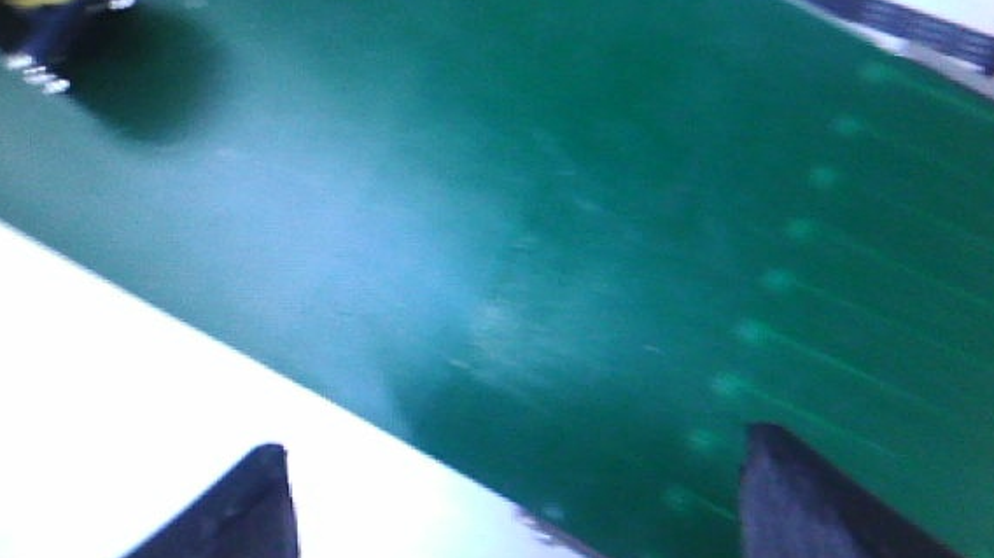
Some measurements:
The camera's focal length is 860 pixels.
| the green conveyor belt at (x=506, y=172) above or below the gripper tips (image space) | above |
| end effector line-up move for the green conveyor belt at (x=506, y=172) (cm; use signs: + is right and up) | -0.5, +1.7 |
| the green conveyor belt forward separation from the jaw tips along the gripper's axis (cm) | 11.4 |
